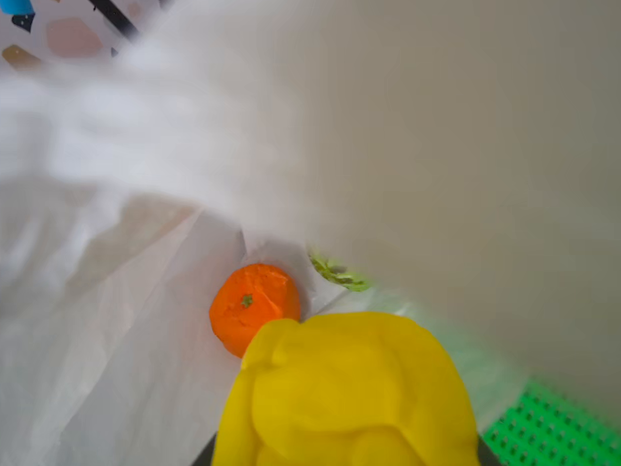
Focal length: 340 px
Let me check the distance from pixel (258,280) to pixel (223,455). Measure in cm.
About 19.5 cm
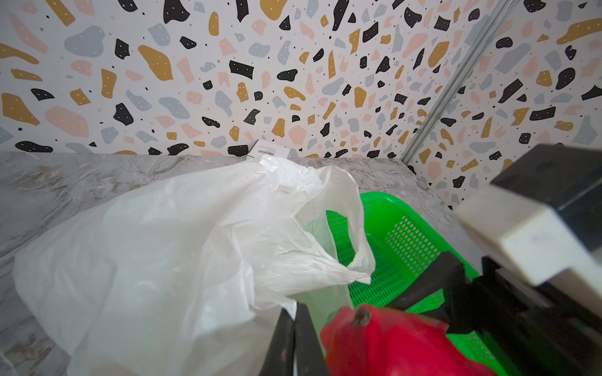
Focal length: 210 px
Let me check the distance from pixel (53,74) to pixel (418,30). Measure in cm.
About 78.9 cm
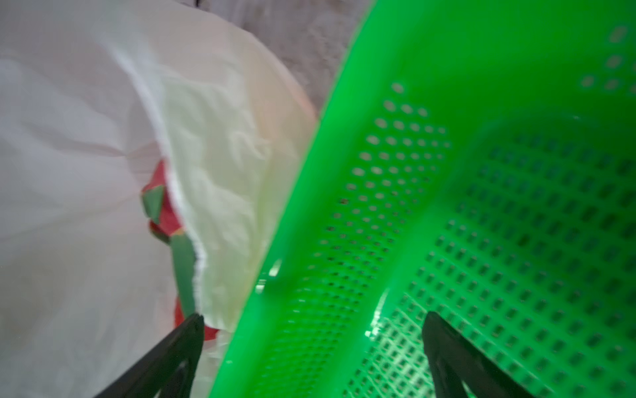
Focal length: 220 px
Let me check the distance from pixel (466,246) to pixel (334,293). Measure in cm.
About 8.6 cm
